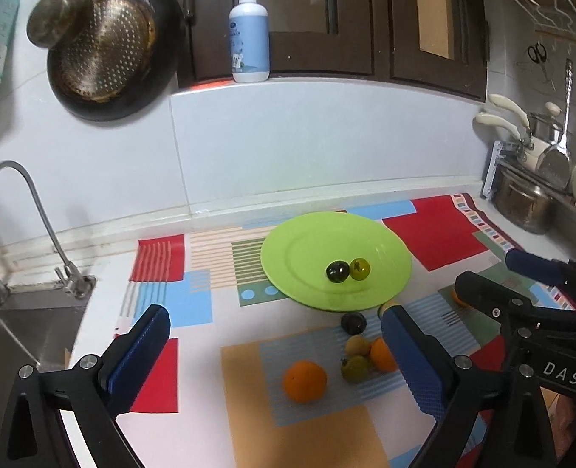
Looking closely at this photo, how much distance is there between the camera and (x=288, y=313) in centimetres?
30.4

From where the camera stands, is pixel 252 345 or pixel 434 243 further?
pixel 434 243

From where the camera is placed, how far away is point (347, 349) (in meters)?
0.243

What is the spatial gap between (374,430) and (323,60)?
1.766 ft

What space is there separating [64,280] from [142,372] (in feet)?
1.196

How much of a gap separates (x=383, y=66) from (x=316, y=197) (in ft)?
1.011

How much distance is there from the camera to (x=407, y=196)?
0.502m

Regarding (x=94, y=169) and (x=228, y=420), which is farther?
(x=94, y=169)

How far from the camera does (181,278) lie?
35.2 cm

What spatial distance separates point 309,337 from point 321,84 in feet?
1.183

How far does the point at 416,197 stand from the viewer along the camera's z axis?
20.03 inches

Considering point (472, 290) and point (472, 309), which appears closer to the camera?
point (472, 290)

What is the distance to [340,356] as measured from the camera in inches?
9.94

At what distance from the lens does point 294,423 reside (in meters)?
0.192

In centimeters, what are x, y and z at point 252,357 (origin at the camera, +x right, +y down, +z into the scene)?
(-3.7, 13.1, 25.4)

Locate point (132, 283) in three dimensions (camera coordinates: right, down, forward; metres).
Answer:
(-0.225, 0.073, 0.325)

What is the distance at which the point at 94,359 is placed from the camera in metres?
0.061

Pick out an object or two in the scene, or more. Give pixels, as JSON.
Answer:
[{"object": "sink", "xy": [2, 327]}]
